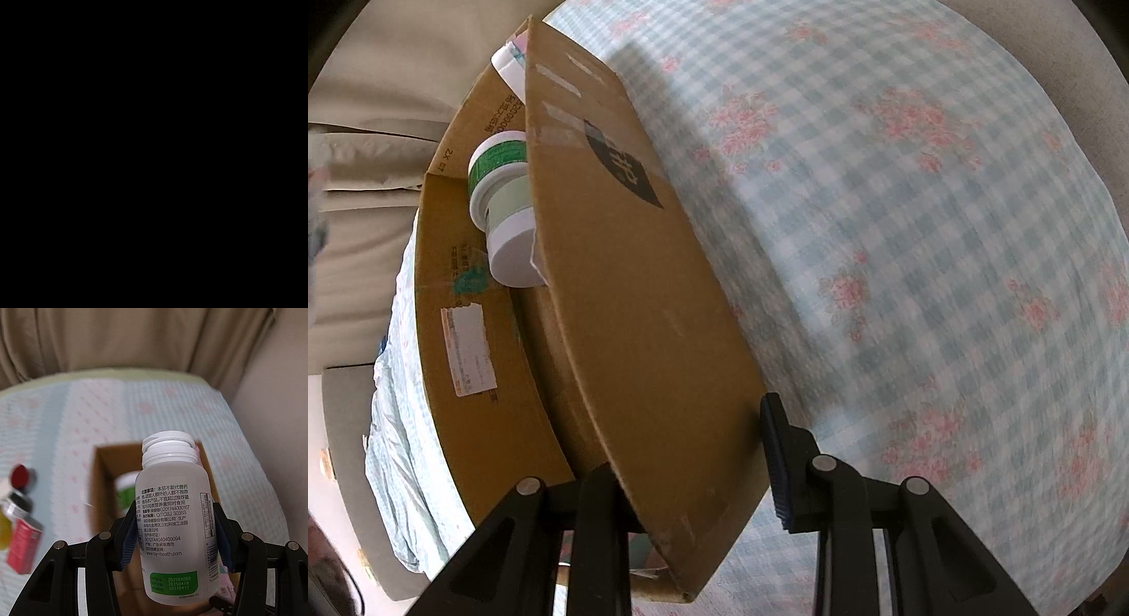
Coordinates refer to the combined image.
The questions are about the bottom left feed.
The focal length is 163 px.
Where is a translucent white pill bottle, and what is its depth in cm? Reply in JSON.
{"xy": [173, 513], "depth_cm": 8.0}
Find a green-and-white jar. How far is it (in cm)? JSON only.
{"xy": [125, 492], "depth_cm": 24.2}
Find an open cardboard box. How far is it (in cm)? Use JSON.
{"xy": [98, 488], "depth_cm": 21.5}
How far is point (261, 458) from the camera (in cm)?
57.7
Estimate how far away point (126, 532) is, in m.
0.080
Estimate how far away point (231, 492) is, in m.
0.374
